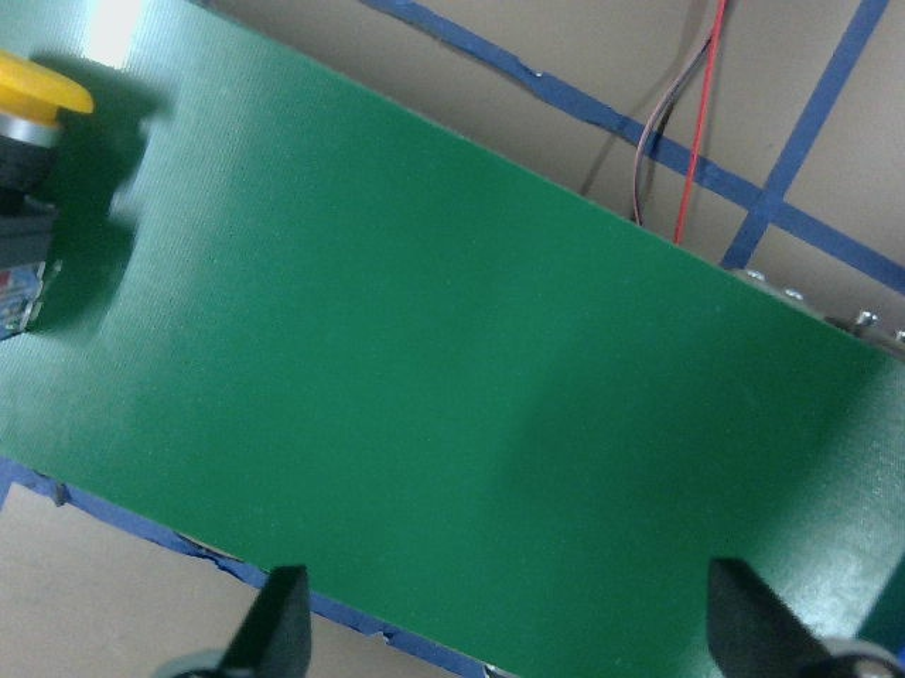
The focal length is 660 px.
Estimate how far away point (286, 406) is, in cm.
20.2
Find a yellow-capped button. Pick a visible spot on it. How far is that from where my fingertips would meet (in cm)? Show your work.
Where the fingertips would meet: at (503, 575), depth ~ 16.0 cm
Yellow-capped button: at (36, 91), depth ~ 16.2 cm
Ahead = object depth - fingertip depth = 16.2 - 16.0 = 0.2 cm
Right of the fingertips ~ -11.6 cm
Down from the fingertips ~ -11.9 cm
Distance = sqrt(ahead**2 + right**2 + down**2) = sqrt(0.2**2 + (-11.6)**2 + (-11.9)**2) = 16.6 cm
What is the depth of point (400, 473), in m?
0.207
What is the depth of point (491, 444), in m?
0.206
